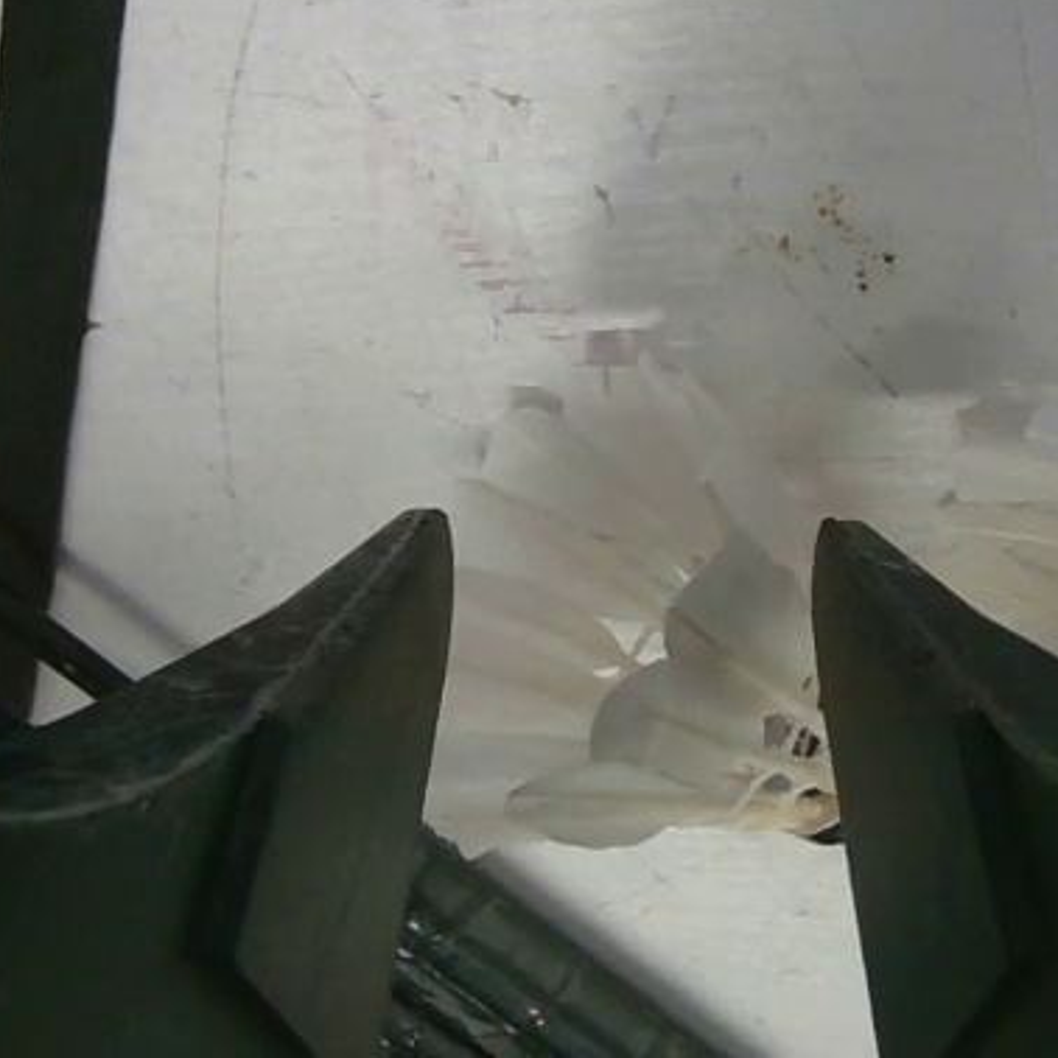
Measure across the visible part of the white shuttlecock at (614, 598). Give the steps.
Physical size ~ 6.4 cm
Opposite edges: (598, 374), (632, 840)
Size in pixels = sqrt((632 - 598)**2 + (840 - 374)**2) = 467 px
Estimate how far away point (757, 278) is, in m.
0.163
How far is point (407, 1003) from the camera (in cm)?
23.9
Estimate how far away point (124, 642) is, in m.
0.233
